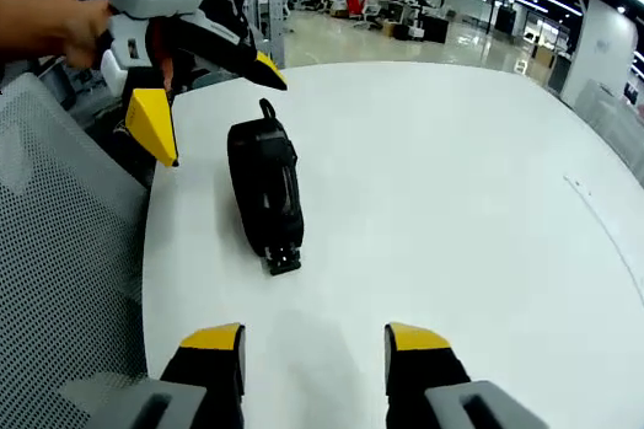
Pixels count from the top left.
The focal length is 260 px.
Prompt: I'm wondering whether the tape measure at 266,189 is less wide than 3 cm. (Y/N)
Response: N.

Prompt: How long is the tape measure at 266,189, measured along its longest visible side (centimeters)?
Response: 11.5

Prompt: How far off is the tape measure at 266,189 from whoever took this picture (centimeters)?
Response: 17.1

